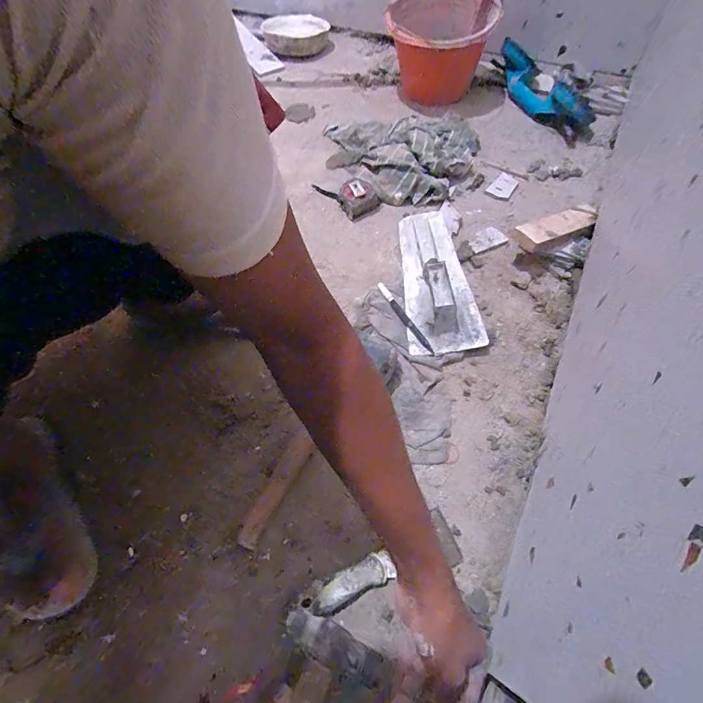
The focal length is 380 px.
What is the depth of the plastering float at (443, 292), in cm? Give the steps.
Edges: (406, 216), (458, 352)
Actual size across the view ≈ 23.6 cm
Size in pixels = √((458 − 406)² + (352 − 216)²) = 146 px
Distance = focal length × actual size ÷ size in pixels = 380 × 23.6 ÷ 146 = 61.4 cm
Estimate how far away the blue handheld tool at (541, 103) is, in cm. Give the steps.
Edges: (504, 64), (592, 133)
Actual size across the view ≈ 25.5 cm
Size in pixels = √((592 − 504)² + (133 − 64)²) = 112 px
Distance = focal length × actual size ÷ size in pixels = 380 × 25.5 ÷ 112 = 86.5 cm
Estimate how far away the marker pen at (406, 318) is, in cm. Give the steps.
Edges: (378, 283), (433, 356)
Actual size across the view ≈ 14.3 cm
Size in pixels = √((433 − 378)² + (356 − 283)²) = 91 px
Distance = focal length × actual size ÷ size in pixels = 380 × 14.3 ÷ 91 = 59.7 cm
